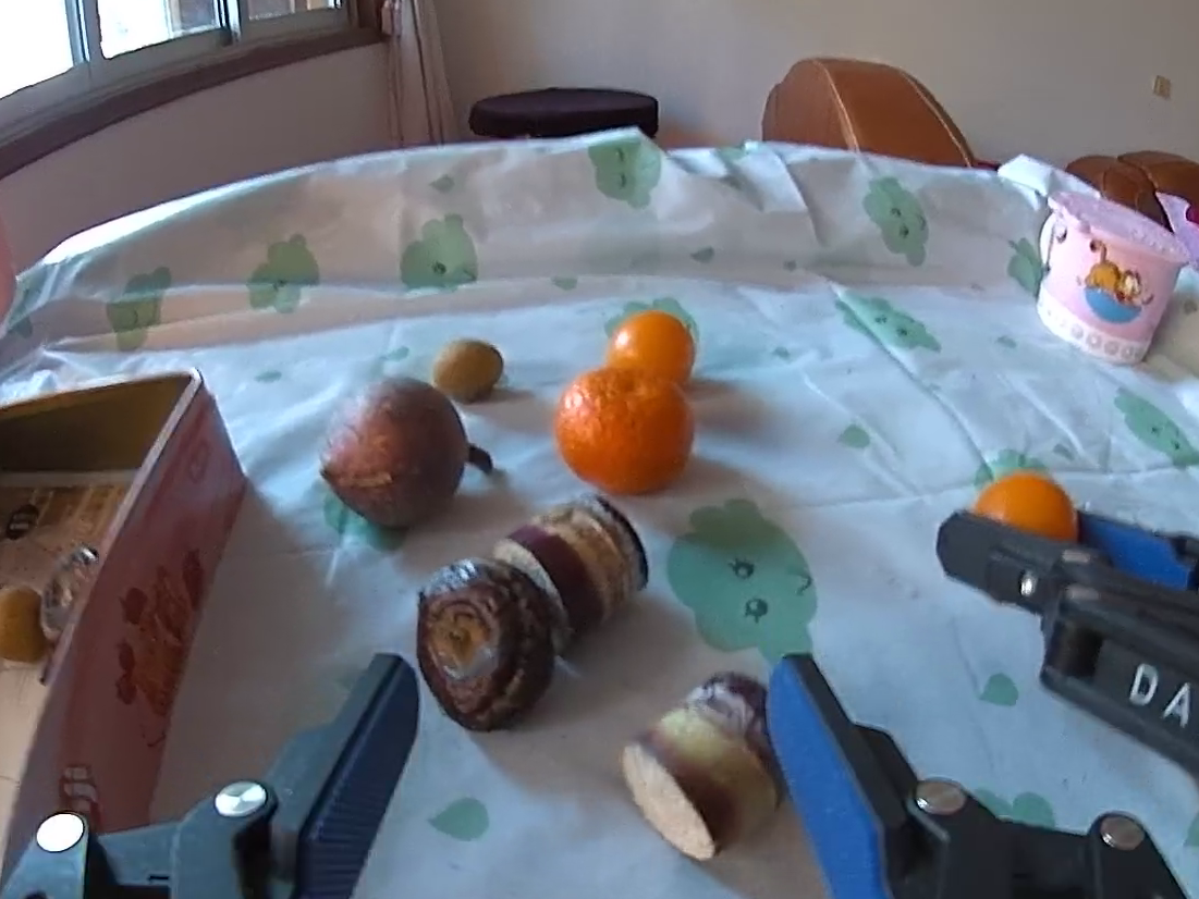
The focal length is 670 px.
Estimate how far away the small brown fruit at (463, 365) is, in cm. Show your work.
Physical size ≈ 2.7 cm
Opposite edges: (440, 350), (494, 387)
Size in pixels = √((494 − 440)² + (387 − 350)²) = 65 px
Distance = focal length × physical size / size in pixels = 670 × 2.7 / 65 = 27.8 cm
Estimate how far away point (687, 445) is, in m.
0.22
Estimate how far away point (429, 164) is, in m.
0.36
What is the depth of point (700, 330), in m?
0.31
